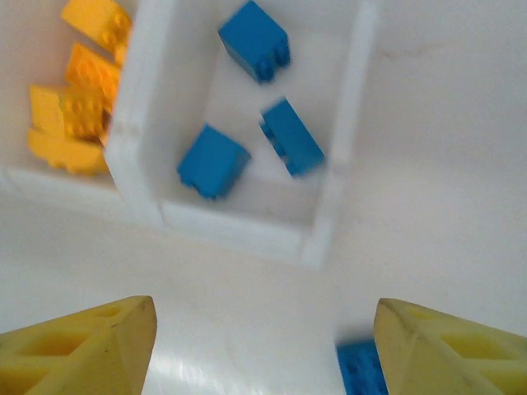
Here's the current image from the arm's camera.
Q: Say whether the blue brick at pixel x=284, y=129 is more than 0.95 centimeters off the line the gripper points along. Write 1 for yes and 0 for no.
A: 1
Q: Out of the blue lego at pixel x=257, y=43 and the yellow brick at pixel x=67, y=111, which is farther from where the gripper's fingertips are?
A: the yellow brick
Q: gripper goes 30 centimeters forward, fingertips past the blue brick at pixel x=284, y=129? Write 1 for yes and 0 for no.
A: 1
